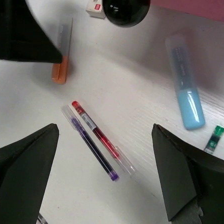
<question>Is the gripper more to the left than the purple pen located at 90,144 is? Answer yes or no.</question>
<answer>No</answer>
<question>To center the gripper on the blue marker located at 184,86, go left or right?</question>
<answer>Right</answer>
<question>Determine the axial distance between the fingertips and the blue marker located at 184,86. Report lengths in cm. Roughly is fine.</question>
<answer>Roughly 8 centimeters</answer>
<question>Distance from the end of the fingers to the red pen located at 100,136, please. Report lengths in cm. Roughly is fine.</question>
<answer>Roughly 14 centimeters</answer>
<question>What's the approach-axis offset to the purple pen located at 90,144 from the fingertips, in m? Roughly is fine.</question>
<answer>Roughly 0.06 meters</answer>
